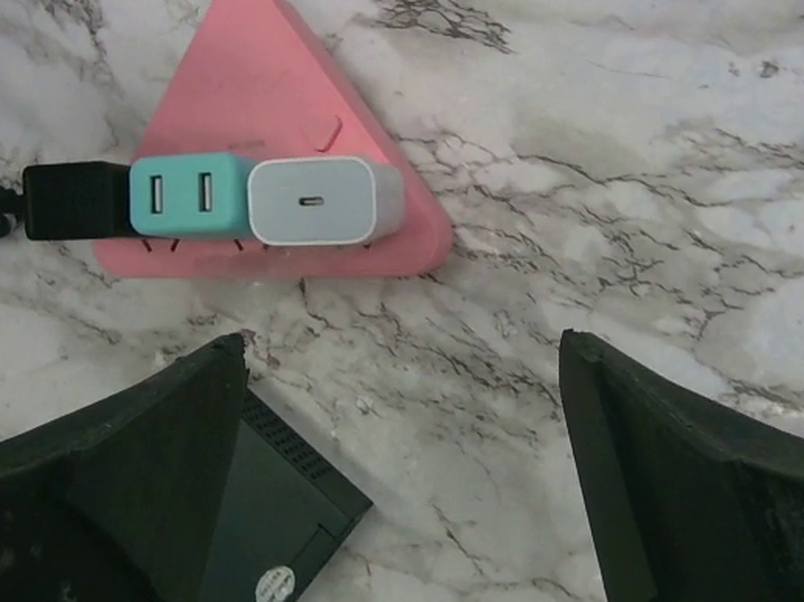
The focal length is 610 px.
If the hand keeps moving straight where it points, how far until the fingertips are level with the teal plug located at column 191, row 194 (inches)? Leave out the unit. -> 2.5
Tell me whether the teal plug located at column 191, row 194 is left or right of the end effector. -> left
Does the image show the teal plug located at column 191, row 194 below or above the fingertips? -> above
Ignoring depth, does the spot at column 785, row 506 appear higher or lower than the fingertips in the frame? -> lower
